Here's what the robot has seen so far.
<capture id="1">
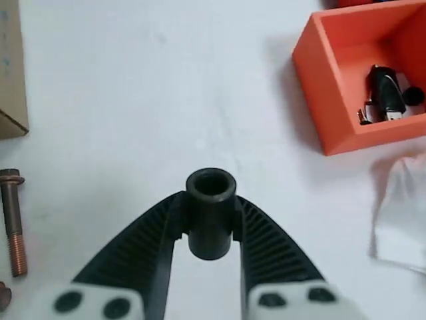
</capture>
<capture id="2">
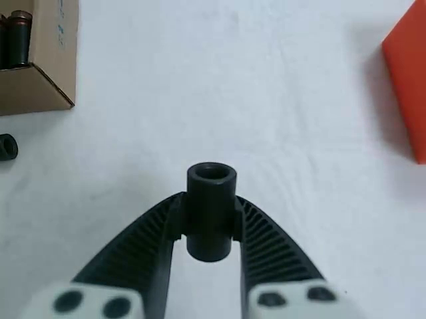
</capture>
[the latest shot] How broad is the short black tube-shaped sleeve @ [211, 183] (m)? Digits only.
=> 0.020
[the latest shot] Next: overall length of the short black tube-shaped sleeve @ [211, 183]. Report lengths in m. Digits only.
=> 0.043
